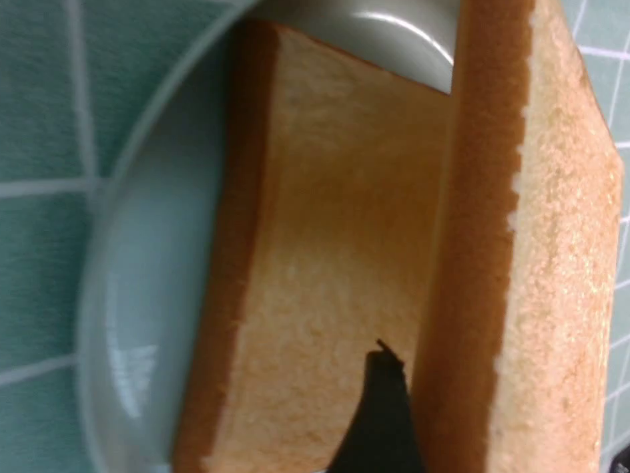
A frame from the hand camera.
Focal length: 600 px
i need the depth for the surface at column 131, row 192 133 mm
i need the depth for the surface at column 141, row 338 145 mm
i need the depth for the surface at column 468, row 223 111 mm
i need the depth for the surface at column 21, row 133 116 mm
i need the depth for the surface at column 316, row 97 140 mm
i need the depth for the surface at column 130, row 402 149 mm
